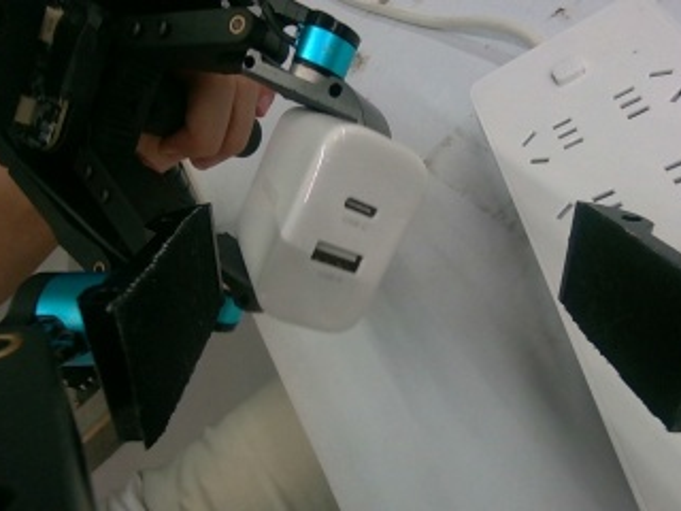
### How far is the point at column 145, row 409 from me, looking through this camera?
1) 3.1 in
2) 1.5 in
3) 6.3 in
1

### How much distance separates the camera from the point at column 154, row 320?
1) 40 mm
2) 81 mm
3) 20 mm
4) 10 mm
2

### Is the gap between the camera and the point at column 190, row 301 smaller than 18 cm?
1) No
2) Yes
2

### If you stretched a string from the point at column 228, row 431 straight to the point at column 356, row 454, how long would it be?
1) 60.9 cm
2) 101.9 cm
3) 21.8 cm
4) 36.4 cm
3

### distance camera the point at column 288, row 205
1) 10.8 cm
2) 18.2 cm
1

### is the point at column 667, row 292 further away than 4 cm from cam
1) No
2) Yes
2

